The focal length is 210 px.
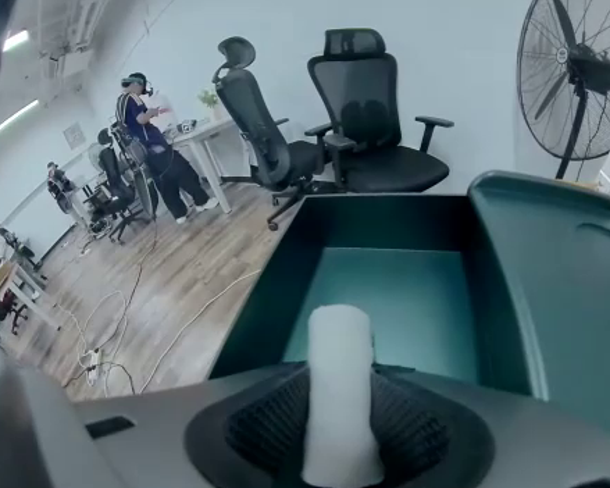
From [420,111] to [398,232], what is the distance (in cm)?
147.4

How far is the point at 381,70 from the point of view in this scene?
102.7cm

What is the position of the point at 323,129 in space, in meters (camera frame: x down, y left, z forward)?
(-0.685, -0.093, 1.183)

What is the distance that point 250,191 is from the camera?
2440 mm

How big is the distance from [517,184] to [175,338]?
153.8cm

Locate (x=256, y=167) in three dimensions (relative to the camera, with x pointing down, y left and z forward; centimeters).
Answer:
(-52.5, 34.0, 141.8)

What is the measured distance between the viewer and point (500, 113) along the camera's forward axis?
2.752 ft

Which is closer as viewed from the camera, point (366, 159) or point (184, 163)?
point (366, 159)

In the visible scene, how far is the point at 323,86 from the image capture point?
3.416 feet

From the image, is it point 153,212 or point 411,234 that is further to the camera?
point 153,212

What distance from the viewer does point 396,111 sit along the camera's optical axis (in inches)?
45.55

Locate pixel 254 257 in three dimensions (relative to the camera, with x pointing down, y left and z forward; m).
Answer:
(0.098, 0.362, 1.514)

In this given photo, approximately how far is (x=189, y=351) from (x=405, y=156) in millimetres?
1696

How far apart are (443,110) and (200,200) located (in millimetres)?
2428

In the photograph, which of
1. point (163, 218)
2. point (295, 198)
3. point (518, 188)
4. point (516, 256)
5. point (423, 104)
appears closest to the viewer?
point (516, 256)

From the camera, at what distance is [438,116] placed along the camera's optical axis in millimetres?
1096

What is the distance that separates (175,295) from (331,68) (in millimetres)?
1777

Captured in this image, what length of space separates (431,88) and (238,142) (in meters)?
2.03

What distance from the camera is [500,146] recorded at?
0.95m

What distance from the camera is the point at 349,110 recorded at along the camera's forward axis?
3.624ft

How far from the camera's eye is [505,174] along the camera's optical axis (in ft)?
0.33

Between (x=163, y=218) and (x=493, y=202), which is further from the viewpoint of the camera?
(x=163, y=218)

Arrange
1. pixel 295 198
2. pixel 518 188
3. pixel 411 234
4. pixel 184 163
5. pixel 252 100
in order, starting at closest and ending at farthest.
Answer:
1. pixel 518 188
2. pixel 411 234
3. pixel 252 100
4. pixel 295 198
5. pixel 184 163
